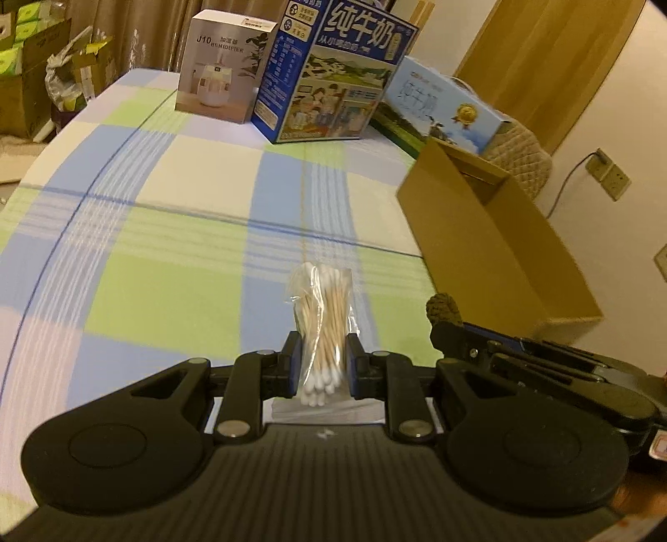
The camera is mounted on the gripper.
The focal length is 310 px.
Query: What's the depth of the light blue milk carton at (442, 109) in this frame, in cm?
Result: 58.4
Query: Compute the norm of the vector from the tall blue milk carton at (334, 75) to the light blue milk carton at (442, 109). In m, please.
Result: 0.277
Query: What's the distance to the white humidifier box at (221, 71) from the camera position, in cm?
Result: 42.7
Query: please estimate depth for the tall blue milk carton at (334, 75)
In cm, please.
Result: 44.9
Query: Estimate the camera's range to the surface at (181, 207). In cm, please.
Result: 34.7
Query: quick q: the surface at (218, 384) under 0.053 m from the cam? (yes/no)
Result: No.
